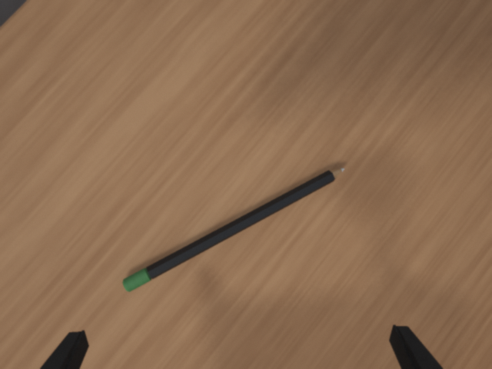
The spot at (122, 67) - right of the hand or not?
no
Tell me the up/down offset of the spot at (195, 114) relative to the end effector's line of sight in the wrist image.
up: 3.4 cm
Along the gripper's pointing direction, how far is the fingertip plane from the pencil?
9.3 cm
Say the move that gets the fingers lined up with the spot at (79, 161).
left: 8.5 cm, up: 1.6 cm
How deep is the spot at (79, 161) relative to the fingertips, in the gripper's pointing direction?
10.0 cm
how much further forward from the fingertips to the spot at (195, 114)
12.3 cm
Is the gripper going to be short of the spot at (122, 67) even after moving 20 cm in the direction it points?
no
